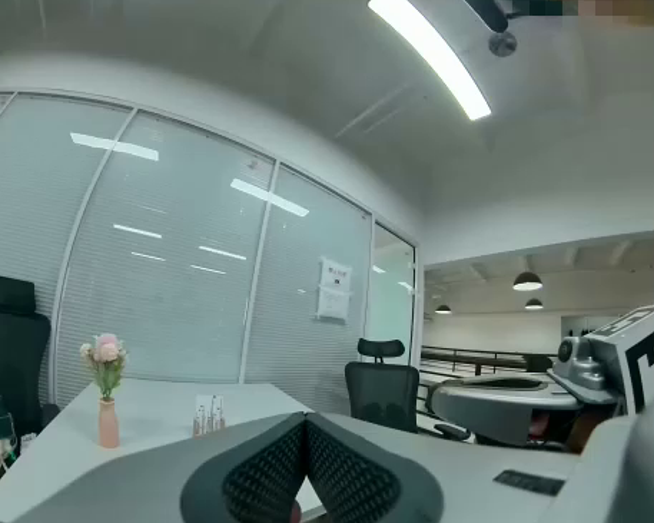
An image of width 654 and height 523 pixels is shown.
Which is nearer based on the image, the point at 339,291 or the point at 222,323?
the point at 222,323

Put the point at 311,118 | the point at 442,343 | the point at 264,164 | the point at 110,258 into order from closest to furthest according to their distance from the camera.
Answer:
the point at 110,258 → the point at 264,164 → the point at 311,118 → the point at 442,343

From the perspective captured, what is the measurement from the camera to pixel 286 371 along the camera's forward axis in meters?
1.367

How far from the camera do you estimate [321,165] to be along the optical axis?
197.5cm

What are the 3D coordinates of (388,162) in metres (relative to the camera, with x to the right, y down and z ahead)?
(0.812, -1.319, 2.787)

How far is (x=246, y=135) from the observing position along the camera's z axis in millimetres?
1536

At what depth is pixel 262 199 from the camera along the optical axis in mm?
1520

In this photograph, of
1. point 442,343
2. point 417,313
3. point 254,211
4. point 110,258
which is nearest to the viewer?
point 110,258

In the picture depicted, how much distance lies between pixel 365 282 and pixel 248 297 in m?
1.155

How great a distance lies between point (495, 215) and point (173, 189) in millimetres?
3166

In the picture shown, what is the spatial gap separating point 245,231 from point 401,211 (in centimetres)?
206.0

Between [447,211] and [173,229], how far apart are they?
313.8cm

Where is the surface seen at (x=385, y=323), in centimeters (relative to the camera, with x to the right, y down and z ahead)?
(64.9, 65.7, 224.9)

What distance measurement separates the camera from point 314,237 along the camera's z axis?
1757 mm

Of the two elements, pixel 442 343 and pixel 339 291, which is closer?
pixel 339 291

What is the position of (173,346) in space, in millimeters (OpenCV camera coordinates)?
(-847, 440, 958)

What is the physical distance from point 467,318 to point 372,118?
430.8 centimetres

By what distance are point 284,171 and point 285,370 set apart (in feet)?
5.014

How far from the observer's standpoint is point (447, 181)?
297.3 centimetres

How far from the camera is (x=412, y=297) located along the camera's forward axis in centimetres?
272.0

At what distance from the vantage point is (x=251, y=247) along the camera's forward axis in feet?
4.570

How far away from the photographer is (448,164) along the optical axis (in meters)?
2.994

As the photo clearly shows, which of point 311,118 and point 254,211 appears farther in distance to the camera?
point 311,118
